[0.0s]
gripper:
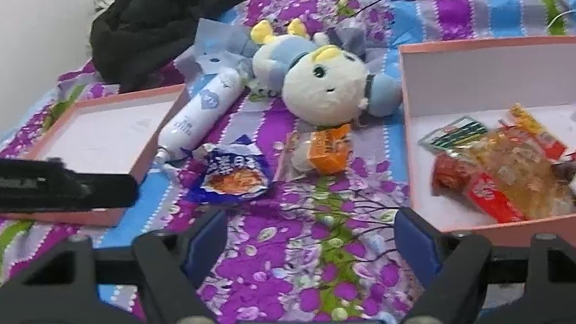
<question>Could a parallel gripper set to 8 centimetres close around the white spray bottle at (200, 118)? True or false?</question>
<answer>true</answer>
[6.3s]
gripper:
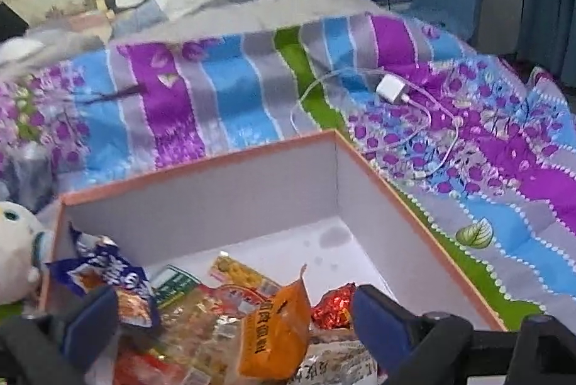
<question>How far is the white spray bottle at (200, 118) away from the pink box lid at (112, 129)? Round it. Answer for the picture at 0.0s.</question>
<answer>Straight-line distance, the white spray bottle at (200, 118) to the pink box lid at (112, 129): 24 centimetres.</answer>
